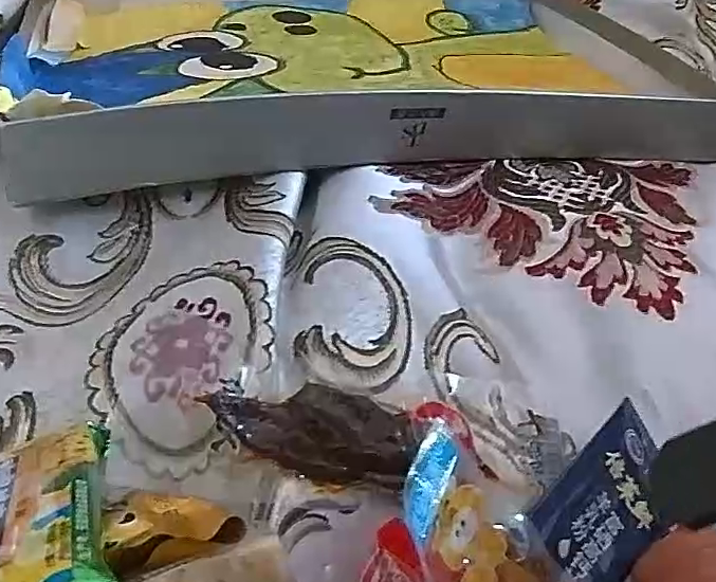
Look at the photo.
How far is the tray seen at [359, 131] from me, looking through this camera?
about 12.5 inches
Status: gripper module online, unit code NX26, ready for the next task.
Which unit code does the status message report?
The reported unit code is NX26.
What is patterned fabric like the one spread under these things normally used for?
Covering furniture or a surface
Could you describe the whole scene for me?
A pale fabric with scrolls and dark red floral patterns is spread across the view. At the top is a white-sided box or tray with a colourful cartoon picture of a green creature with big eyes. Along the bottom are several colourful and clear wrapped items, next to a dark blue packet.
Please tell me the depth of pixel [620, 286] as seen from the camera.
about 11.6 inches
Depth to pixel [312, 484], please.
about 8.7 inches
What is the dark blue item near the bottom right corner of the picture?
It is a dark blue packet with pale writing on it.
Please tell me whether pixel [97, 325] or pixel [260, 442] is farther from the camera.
pixel [97, 325]
